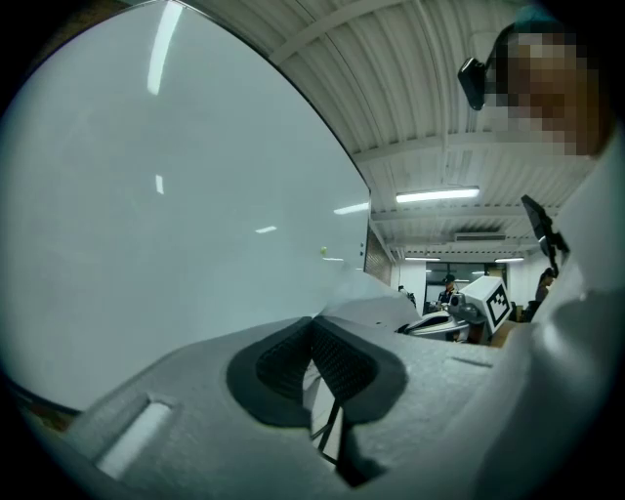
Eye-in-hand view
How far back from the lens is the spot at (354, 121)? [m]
1.225 m
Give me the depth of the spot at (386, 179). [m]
1.906 m
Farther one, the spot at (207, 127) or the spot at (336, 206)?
The spot at (336, 206)
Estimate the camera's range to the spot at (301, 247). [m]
0.321 m
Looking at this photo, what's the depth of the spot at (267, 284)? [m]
0.255 m
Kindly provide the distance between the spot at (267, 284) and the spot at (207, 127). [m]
0.277 m
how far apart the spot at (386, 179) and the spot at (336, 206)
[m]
1.990 m
